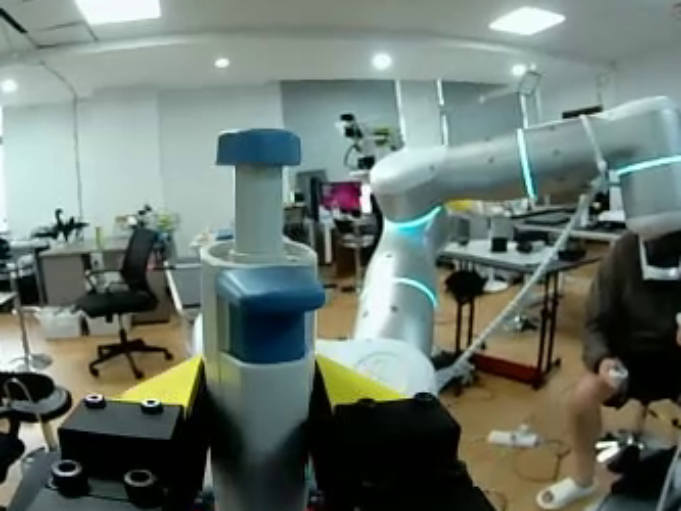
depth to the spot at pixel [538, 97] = 4.42 m
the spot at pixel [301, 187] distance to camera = 5.47 m
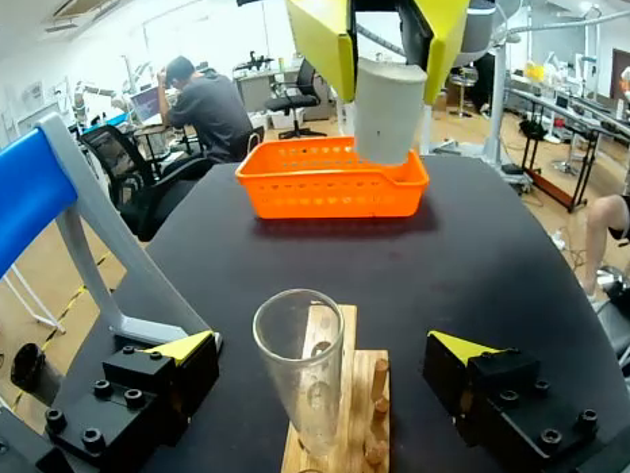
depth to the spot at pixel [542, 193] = 1.81 m
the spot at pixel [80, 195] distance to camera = 0.16 m
